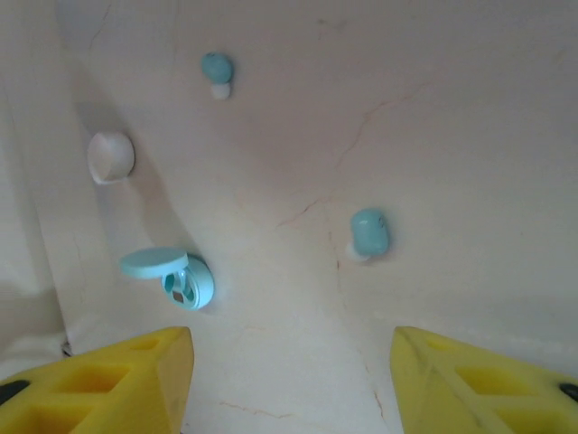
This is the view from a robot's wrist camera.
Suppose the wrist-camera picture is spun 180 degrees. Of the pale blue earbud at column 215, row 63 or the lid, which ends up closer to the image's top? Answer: The lid
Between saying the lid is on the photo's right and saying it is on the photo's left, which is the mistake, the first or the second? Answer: The first
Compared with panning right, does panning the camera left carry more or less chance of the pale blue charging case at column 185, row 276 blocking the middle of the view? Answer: More
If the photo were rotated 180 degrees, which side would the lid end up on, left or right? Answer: Right
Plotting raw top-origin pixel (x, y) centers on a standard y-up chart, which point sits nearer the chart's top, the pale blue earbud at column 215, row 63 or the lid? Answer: The lid
